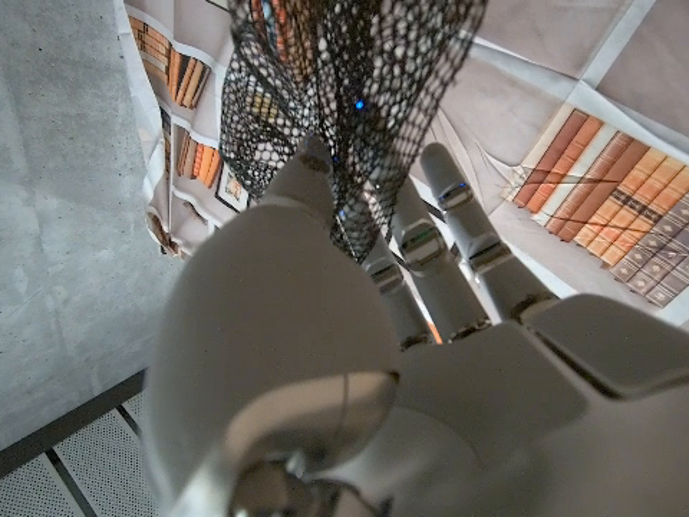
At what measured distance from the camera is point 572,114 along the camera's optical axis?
309 mm

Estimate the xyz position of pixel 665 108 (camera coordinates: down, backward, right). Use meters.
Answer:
(-0.121, -0.269, 0.281)

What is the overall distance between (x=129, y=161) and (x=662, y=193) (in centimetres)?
107.8

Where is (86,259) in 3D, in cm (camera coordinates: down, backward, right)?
(0.3, -92.8, -71.5)

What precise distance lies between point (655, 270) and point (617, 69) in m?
0.18

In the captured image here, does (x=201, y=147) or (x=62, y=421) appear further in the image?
(x=62, y=421)

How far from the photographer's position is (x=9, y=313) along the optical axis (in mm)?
838

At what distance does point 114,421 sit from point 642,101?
1553 millimetres

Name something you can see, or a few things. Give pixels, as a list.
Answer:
- mesh (340,86)

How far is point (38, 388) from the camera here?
3.298 feet

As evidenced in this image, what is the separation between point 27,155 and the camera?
0.72 metres

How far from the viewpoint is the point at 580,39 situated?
293mm

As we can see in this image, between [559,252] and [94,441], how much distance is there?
1439mm

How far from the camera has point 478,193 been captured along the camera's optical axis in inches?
15.00

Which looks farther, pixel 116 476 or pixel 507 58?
pixel 116 476

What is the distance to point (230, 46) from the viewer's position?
57.1 centimetres

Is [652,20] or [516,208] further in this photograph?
[516,208]

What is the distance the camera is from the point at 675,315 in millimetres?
295
